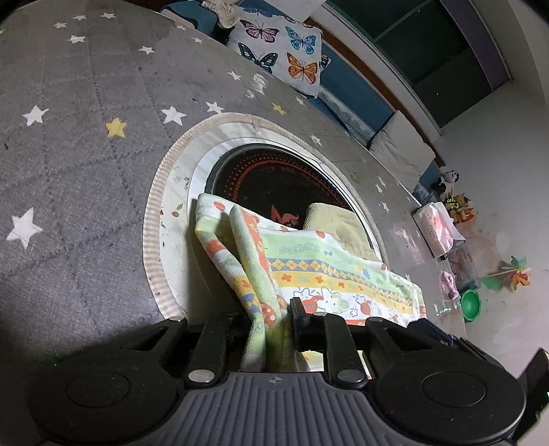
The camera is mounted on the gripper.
Question: Let me know the depth of the spot at (408, 150).
Answer: 174.1 cm

Question: Let me know the depth of the spot at (448, 204).
Answer: 198.0 cm

Question: Let me know the depth of the spot at (213, 48).
Answer: 32.5 cm

Question: Let me know the depth of the spot at (384, 157).
Answer: 176.7 cm

Question: Let me know the depth of the spot at (206, 342).
Answer: 7.7 cm

